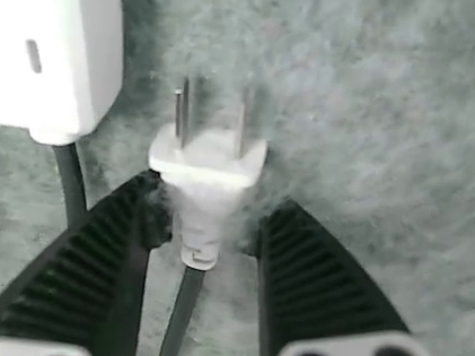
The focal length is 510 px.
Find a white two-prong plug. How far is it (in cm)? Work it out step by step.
Location: (209, 166)
Opposite edges: (150, 148), (245, 191)
Size in pixels = √((245 − 150)² + (191 − 148)²) = 104 px
Real size ≈ 2.2 cm
Depth = focal length × real size ÷ size in pixels = 510 × 2.2 ÷ 104 = 10.8 cm
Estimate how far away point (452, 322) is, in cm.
12.6
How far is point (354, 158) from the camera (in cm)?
10.8
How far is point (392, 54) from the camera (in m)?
0.095
